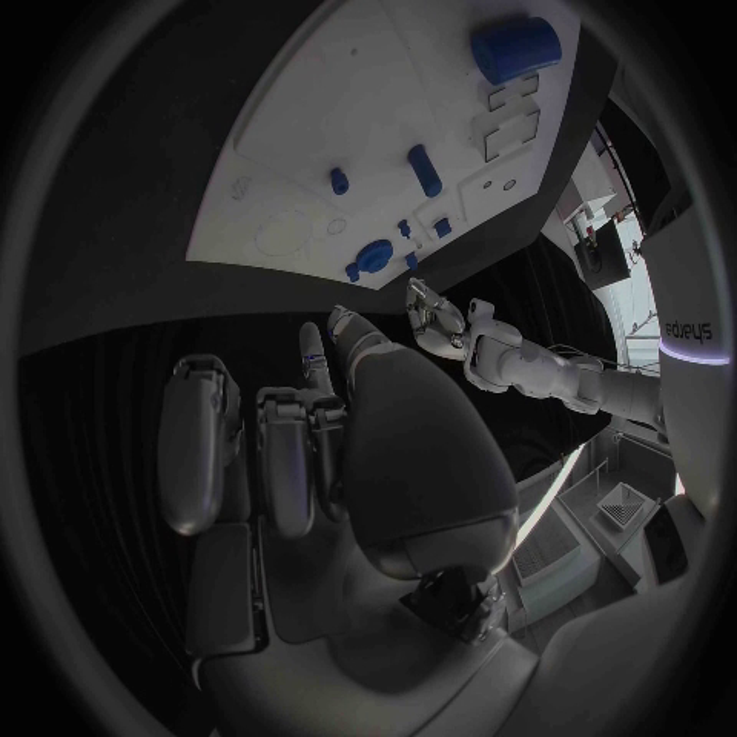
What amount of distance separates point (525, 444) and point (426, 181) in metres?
1.39

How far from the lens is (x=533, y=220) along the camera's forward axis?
0.37 meters

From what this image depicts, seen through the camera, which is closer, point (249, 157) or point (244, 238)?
point (249, 157)

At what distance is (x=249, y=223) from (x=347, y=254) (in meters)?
0.15

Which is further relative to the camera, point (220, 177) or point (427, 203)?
point (427, 203)

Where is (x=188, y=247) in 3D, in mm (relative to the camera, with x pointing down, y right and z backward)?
(-92, -166, -141)

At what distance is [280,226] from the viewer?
181 mm

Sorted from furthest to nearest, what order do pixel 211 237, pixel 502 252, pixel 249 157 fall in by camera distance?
1. pixel 502 252
2. pixel 211 237
3. pixel 249 157

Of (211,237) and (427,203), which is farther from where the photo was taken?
(427,203)

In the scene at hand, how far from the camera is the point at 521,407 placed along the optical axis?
3.307ft

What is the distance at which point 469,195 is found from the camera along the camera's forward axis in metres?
0.23

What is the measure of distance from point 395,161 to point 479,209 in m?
0.22

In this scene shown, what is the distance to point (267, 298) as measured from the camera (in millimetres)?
311

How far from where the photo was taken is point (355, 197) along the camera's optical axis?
6.69 inches

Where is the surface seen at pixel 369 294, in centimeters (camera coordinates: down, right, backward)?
(-15.1, 1.6, -50.8)

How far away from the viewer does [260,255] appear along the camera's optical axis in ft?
0.67

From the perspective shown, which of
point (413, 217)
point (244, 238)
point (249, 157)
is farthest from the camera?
point (413, 217)

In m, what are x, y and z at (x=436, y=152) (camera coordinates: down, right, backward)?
(-0.163, 0.069, -0.146)

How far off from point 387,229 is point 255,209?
0.594 feet

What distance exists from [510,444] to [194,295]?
143.2 cm

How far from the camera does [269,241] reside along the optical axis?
193 mm

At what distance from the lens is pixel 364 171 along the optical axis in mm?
144

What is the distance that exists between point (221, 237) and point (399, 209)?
0.21 meters
